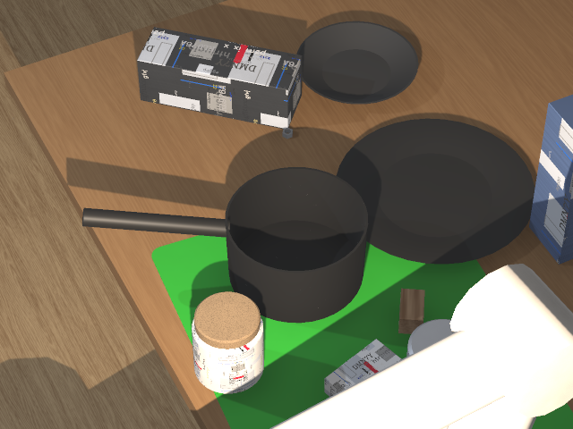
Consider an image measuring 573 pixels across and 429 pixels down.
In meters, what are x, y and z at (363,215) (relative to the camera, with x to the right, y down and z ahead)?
(0.092, 0.002, 2.057)

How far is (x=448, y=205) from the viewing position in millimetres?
2174

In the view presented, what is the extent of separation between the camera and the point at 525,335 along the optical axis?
5.009 feet

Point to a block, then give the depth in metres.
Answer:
(411,310), 2.025 metres

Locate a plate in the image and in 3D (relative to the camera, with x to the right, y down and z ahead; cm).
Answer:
(439,190), at (19.4, -3.0, 219.1)

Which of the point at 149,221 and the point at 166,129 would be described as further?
the point at 166,129

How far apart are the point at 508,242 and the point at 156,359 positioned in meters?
0.90

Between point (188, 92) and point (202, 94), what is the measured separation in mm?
20

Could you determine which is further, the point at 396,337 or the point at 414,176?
the point at 414,176

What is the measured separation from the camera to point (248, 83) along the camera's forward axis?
7.309 ft

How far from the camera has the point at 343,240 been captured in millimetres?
2133

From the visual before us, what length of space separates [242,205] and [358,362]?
25.4 centimetres

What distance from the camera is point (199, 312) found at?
1.94 metres

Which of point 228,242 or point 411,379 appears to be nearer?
point 411,379

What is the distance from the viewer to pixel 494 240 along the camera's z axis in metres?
2.12

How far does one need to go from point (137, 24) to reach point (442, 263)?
1.46m

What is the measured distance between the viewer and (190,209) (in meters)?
2.17

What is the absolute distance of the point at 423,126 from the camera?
88.82 inches

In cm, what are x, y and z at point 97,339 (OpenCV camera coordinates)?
(-31.6, 20.8, 286.8)
